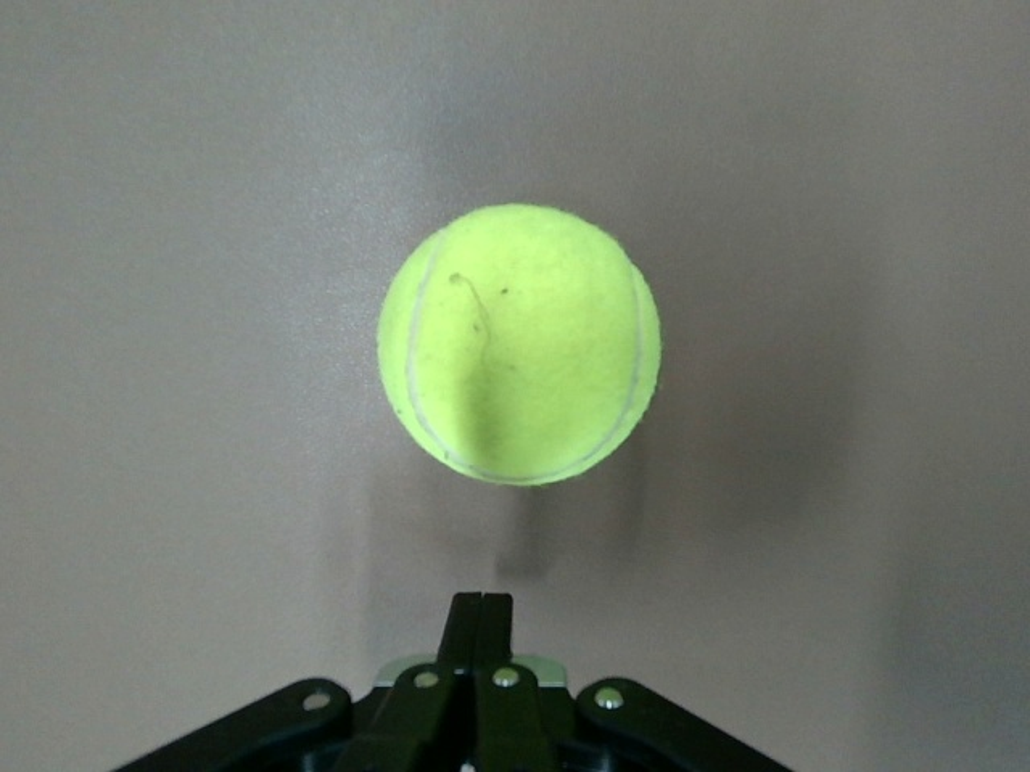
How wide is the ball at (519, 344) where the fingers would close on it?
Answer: 5.7 cm
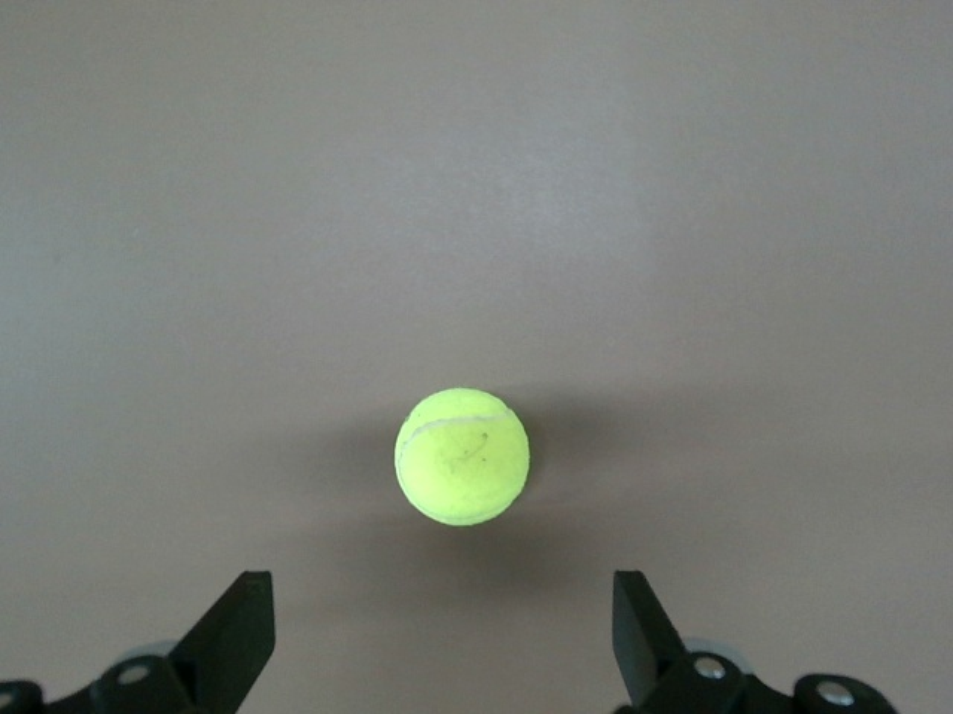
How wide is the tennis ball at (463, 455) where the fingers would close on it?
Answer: 6.3 cm
